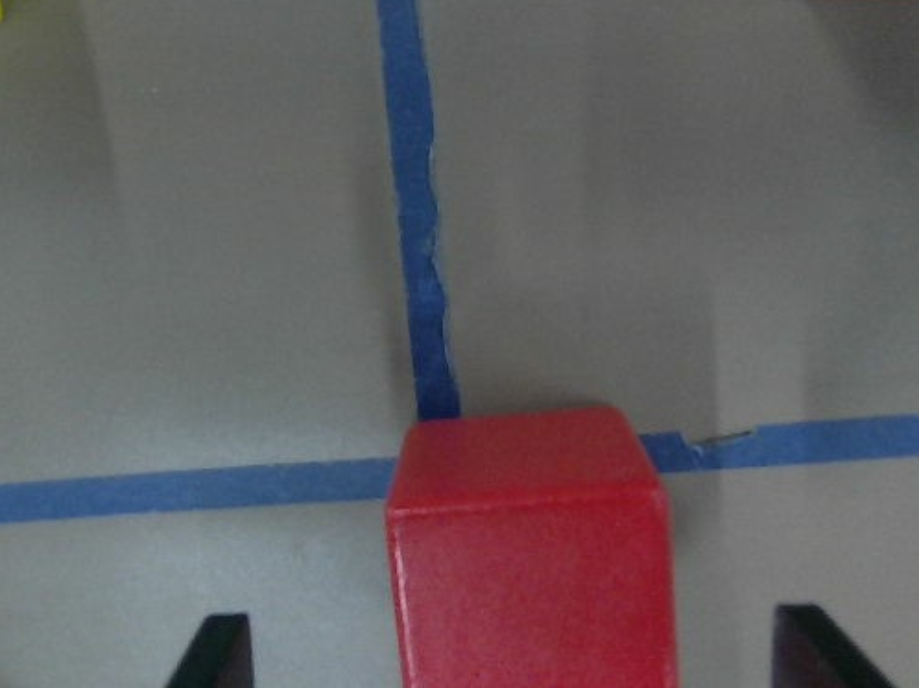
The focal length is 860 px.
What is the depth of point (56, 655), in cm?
21.4
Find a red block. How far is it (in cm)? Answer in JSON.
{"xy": [526, 521], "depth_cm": 14.9}
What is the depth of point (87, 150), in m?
0.191
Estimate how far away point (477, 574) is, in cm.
15.1
